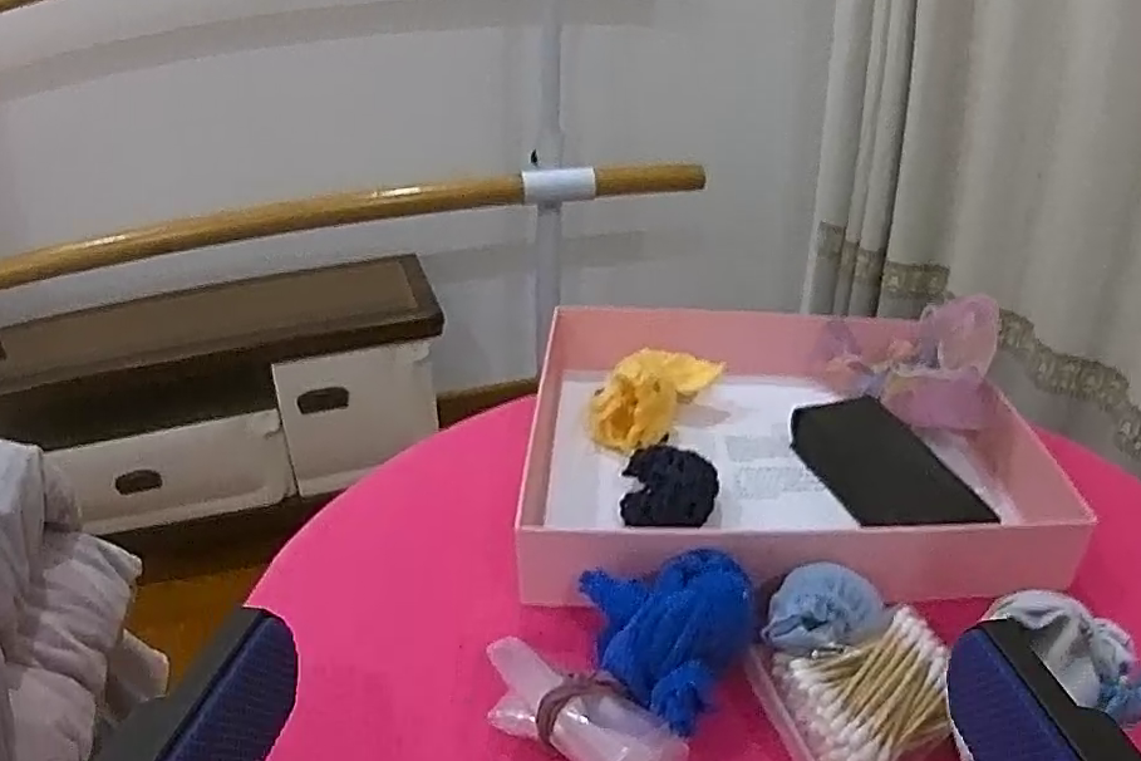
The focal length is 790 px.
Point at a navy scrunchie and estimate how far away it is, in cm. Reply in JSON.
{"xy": [673, 491], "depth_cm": 45.4}
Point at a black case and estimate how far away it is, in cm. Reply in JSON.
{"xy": [893, 464], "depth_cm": 45.8}
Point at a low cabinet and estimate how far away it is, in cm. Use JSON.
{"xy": [177, 388], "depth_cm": 130.9}
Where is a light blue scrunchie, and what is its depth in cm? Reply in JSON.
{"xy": [824, 608], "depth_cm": 35.3}
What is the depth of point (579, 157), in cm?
172.3
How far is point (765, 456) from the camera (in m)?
0.512
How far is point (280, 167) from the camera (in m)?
1.470
